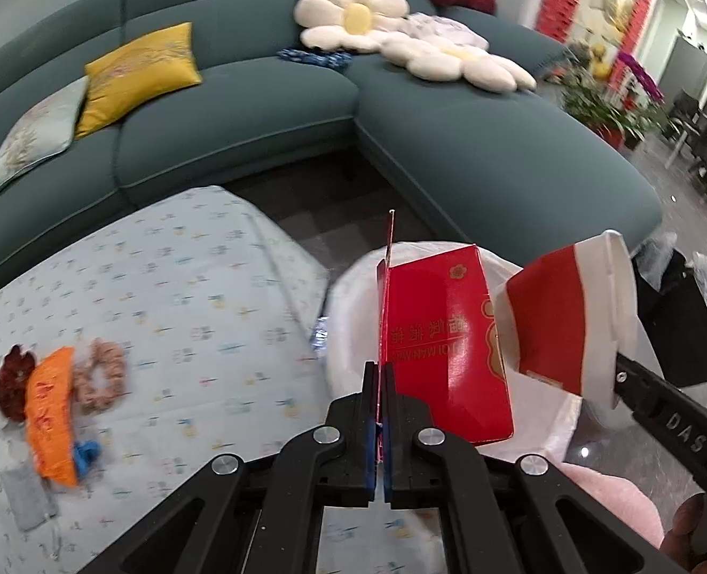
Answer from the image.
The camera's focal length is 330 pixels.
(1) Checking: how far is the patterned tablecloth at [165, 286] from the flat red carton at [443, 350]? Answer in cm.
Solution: A straight line from the patterned tablecloth at [165, 286] to the flat red carton at [443, 350] would be 32.6 cm long.
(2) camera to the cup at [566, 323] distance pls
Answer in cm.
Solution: The camera sees the cup at [566, 323] at a depth of 14.1 cm.
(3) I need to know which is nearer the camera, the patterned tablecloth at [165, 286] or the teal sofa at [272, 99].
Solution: Looking at the patterned tablecloth at [165, 286] and the teal sofa at [272, 99], what sits nearer the lens is the patterned tablecloth.
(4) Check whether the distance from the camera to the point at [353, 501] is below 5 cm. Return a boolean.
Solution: false
